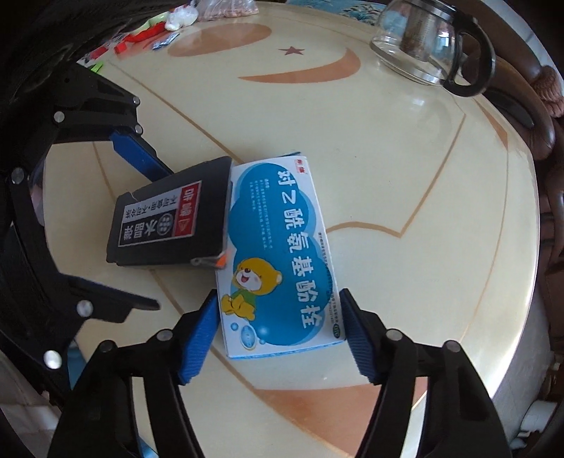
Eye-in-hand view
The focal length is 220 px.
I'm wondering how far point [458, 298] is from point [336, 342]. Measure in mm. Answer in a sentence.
The distance separating point [336, 342] and point [458, 298] is roughly 112 millimeters.
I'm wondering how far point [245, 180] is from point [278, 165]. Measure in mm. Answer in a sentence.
The distance separating point [278, 165] and point [245, 180] is roughly 21 millimeters.
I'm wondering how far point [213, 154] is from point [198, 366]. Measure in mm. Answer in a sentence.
The distance separating point [198, 366] and point [213, 154] is roughly 147 millimeters.
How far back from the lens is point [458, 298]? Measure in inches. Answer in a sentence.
Looking through the camera, point [458, 298] is about 4.7 inches away.
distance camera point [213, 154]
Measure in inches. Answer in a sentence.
From the lens, point [213, 154] is about 6.2 inches away.
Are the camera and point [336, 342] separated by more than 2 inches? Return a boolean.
True
